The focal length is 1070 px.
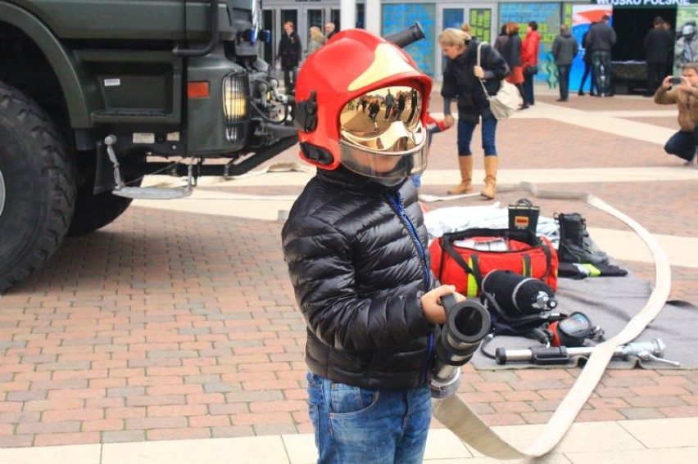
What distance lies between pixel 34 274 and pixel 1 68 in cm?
138

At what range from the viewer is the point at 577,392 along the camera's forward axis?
485cm

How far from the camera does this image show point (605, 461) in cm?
420

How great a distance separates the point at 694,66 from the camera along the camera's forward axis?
43.5ft

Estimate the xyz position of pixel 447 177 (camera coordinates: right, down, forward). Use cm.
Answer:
(111, -61, 1200)

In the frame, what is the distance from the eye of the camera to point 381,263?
8.79ft

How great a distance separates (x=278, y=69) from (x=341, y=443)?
26813mm

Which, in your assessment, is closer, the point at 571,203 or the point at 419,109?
the point at 419,109

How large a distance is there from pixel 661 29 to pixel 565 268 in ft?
62.2

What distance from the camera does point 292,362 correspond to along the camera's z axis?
5.43 m

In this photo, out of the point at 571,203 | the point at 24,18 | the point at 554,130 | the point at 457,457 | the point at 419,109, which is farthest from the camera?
the point at 554,130

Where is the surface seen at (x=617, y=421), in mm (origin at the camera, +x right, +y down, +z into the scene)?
(1171, 826, 4664)

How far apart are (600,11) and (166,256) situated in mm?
21164

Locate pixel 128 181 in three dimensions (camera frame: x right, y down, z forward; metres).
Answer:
(-1.46, -0.33, 7.04)

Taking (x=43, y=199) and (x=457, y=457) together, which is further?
(x=43, y=199)

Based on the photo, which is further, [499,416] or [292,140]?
[292,140]

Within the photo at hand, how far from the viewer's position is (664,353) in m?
5.57

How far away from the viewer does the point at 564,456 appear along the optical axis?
4254 millimetres

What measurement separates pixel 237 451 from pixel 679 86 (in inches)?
411

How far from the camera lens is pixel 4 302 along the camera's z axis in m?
6.45

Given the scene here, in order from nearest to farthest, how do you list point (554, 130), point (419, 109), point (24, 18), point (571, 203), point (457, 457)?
point (419, 109) → point (457, 457) → point (24, 18) → point (571, 203) → point (554, 130)

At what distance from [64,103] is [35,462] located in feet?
10.8

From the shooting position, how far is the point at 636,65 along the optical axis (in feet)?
84.4
